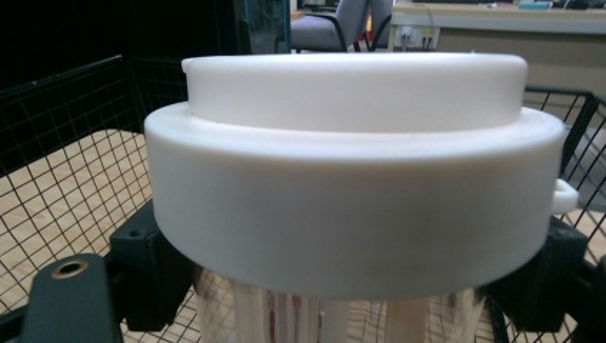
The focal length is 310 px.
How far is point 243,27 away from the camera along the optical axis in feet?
4.244

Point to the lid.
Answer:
(350, 177)

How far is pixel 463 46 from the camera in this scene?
1257 mm

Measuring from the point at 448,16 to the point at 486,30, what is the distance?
6.34 inches

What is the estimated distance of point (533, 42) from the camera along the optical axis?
1.188 m

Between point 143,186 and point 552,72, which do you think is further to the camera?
point 552,72

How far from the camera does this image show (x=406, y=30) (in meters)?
1.273

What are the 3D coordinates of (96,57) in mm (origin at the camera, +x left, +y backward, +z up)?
(762, -1140, 420)

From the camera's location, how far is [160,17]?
46.39 inches

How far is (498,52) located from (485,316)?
1.332 meters

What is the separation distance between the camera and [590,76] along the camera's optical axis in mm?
1206

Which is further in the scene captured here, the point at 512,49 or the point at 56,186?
the point at 512,49

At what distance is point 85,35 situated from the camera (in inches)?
42.78

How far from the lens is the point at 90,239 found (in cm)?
32.0

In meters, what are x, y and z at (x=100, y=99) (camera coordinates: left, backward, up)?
(0.765, -1.171, 0.273)

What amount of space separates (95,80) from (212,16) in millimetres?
499

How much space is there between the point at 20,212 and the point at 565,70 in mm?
1664

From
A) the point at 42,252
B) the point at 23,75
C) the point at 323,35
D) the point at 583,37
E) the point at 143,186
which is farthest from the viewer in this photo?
the point at 323,35
